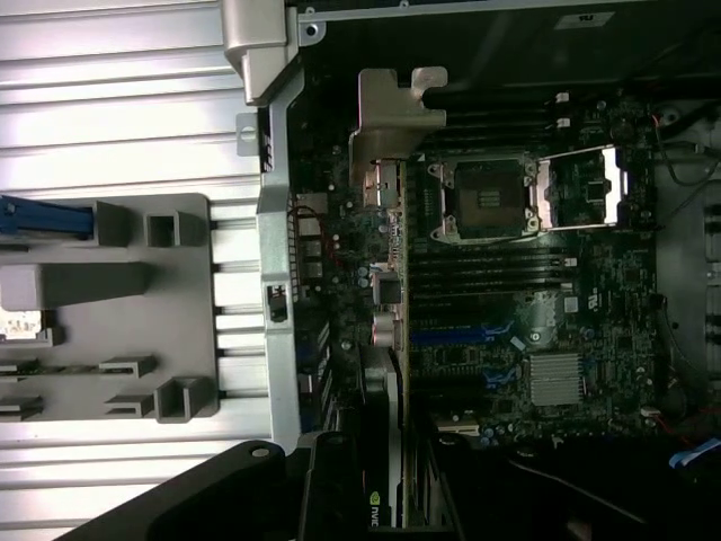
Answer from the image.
Input: Range to the point at [646, 132] (mm)? Just the number.
Output: 375
Input: Please give distance of the point at [507, 438] from the point at [127, 160]. Answer in mm. Just the number.
Output: 428
Input: Judge whether the point at [54, 32] lies more than 740 mm away from the camera.
Output: No.
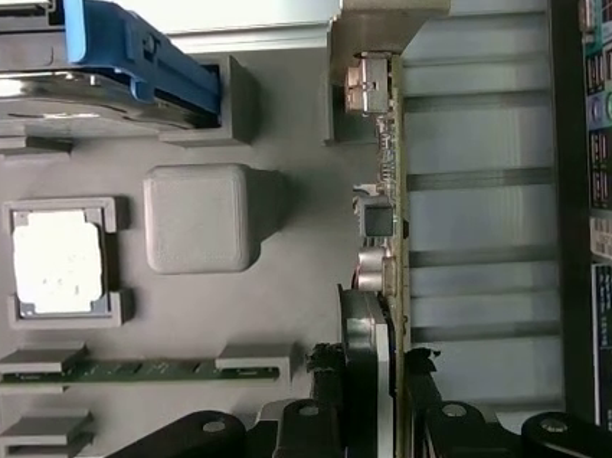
Input: Range to the point at [589, 323] (mm)? Just the number.
Output: 271
Input: Please give distance of the point at [133, 154] from the point at [513, 355]. Answer in mm. Just the number.
Output: 220
Input: Judge whether the point at [182, 182] lies more than 240 mm away from the camera.
Output: No.
